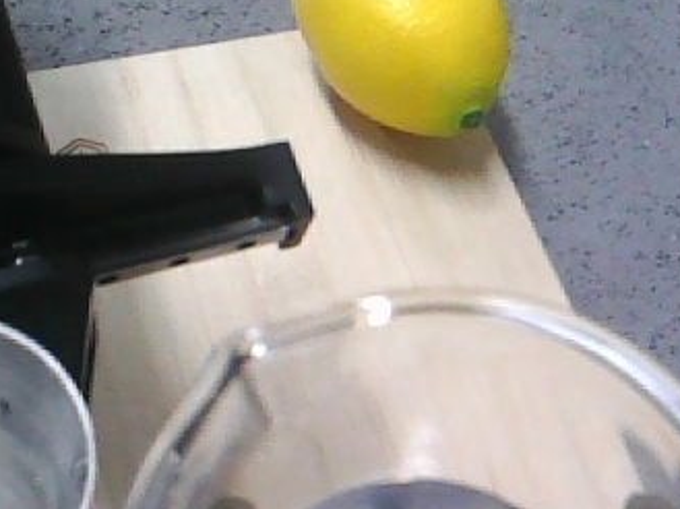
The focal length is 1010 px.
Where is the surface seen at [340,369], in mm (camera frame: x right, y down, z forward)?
(0, 10, 89)

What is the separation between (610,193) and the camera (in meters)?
0.379

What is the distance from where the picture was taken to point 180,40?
39.0 centimetres

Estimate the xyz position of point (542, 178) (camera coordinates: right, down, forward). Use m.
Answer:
(0.077, -0.029, 0.379)

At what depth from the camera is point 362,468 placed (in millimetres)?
98

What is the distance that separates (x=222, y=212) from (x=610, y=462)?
14.0cm

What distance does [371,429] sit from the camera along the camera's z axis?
9.5cm

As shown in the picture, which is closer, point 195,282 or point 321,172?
point 195,282

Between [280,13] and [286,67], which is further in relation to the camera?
[280,13]

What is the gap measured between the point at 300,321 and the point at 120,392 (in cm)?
22.5

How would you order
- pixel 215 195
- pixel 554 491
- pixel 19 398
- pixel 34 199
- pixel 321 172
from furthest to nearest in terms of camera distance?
pixel 321 172, pixel 215 195, pixel 34 199, pixel 19 398, pixel 554 491

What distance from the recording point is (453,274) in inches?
13.11

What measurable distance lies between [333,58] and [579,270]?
116mm

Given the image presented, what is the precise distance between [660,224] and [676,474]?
0.303 meters

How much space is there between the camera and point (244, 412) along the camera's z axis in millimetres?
86

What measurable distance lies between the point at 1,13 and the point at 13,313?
0.060 m

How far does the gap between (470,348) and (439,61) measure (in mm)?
233

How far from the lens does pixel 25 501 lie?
15.9 centimetres

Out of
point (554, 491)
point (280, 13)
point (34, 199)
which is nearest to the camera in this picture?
point (554, 491)

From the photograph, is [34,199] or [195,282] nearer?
[34,199]

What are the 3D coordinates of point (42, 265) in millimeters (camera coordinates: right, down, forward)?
(-55, 2, 198)

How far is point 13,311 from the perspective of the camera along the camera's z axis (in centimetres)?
19.2

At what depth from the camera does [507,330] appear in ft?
0.283
